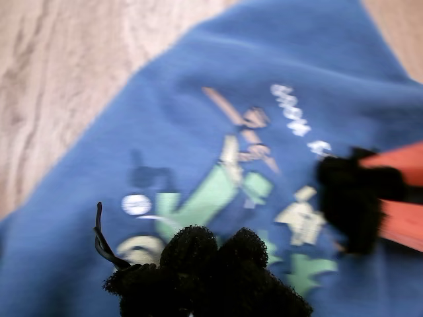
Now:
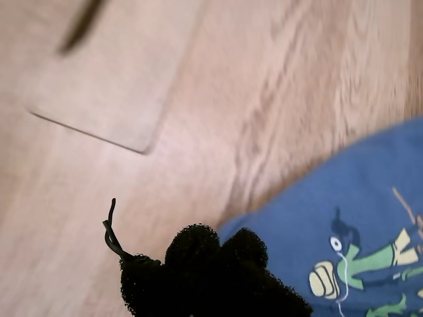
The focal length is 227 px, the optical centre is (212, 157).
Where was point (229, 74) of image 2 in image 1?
out of view
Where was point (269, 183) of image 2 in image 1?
[45, 156]
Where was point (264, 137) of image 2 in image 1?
[26, 99]
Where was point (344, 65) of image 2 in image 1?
out of view
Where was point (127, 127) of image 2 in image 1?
out of view
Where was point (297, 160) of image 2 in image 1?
[83, 116]
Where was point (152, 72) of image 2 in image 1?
out of view
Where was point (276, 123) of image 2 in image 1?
[40, 76]
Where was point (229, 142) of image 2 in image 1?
out of view
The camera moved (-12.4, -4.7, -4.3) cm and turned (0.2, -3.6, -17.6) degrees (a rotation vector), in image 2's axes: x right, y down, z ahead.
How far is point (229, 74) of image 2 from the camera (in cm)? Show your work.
Match in image 1: out of view, so can't triangulate
Estimated depth: about 17.5 cm
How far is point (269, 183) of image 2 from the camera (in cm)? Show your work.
Match in image 1: (45, 156)
Lens distortion: small
With the camera's turn undone = (45, 156) rotated by (-0.2, 3.6, 17.6) degrees = (73, 111)
Shift in x = 73 - 269 = -196 px
Pixels from centre = 73 - 212 = -139 px
Depth = (focal length * move right - pixels from centre * move ahead) / shift = (227 * (-12.4) - (-139) * (-4.3)) / (-196) = (-2814.8 - 597.7) / (-196) = -3412.5 / (-196) = 17.4 cm
